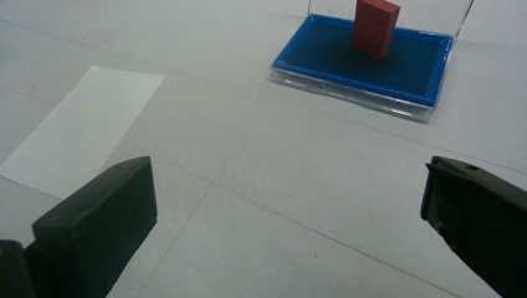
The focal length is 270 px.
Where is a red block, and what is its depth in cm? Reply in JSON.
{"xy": [380, 21], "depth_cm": 20.4}
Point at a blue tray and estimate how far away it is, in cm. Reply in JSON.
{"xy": [318, 56], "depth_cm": 24.2}
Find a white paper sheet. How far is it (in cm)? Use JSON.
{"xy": [57, 160], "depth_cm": 23.9}
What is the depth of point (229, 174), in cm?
20.5
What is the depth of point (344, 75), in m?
0.223
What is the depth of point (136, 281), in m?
0.171
